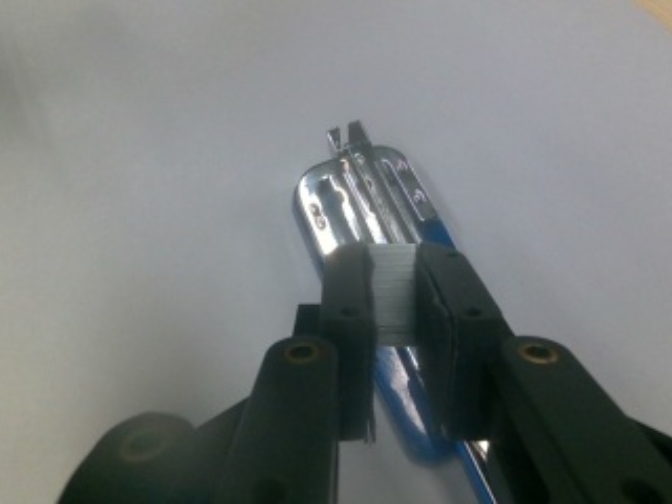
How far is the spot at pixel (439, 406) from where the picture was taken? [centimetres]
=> roughly 8.0 cm
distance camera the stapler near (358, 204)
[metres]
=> roughly 0.190 m
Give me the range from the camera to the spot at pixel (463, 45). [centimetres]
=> roughly 25.8 cm
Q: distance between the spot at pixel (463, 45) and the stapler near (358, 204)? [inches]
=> roughly 5.4 in
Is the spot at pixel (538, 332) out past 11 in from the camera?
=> no
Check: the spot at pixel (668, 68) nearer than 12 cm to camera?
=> no
